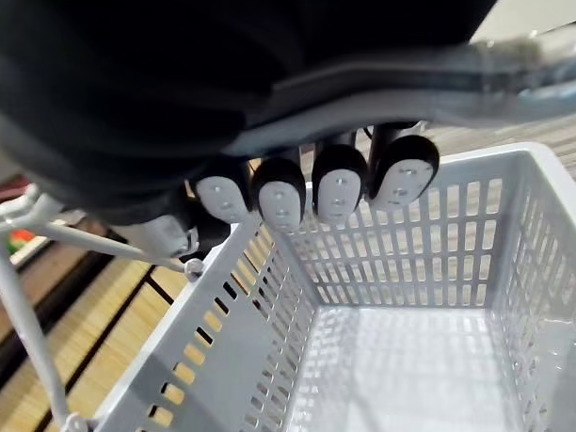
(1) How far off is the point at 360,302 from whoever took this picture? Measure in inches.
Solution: about 14 inches
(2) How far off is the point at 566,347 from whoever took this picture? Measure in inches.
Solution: about 6 inches
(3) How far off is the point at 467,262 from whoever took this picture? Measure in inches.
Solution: about 11 inches
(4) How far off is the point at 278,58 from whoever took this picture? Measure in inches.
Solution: about 2 inches
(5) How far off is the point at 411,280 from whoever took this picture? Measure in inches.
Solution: about 12 inches
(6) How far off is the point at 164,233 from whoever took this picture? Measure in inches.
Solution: about 3 inches
